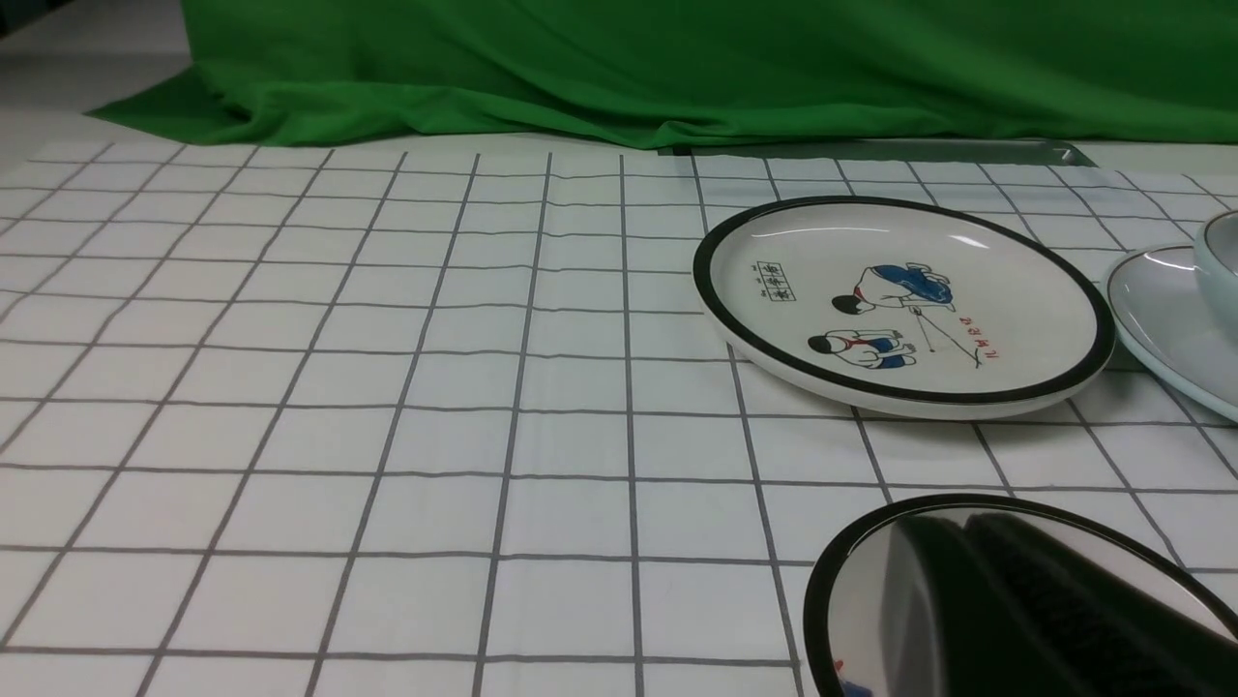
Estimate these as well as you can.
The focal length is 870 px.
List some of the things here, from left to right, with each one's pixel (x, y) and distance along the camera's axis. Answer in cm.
1. green cloth: [637, 74], 59.8 cm
2. white plate: [894, 307], 42.4 cm
3. white plate: [1161, 312], 42.2 cm

